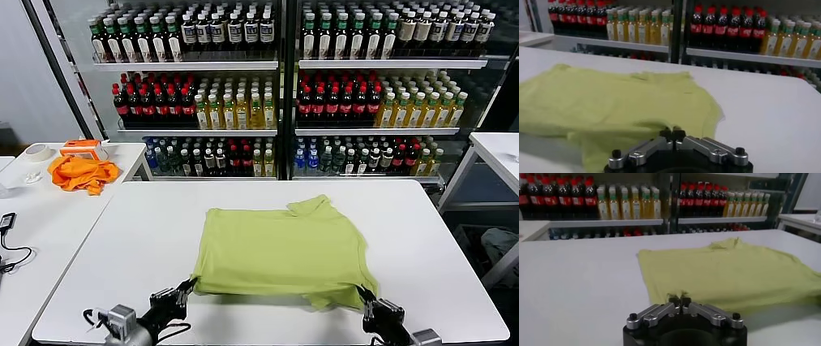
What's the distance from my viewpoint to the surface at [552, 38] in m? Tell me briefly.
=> Around 1.057 m.
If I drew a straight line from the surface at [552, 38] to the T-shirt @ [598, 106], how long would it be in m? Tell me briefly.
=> Close to 0.865 m.
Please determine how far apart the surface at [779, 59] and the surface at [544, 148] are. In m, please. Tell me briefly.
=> 1.158 m
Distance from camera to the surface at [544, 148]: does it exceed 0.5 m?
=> No.
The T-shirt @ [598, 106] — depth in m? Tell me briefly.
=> 0.426 m.
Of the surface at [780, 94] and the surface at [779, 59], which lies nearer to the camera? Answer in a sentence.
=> That would be the surface at [780, 94].
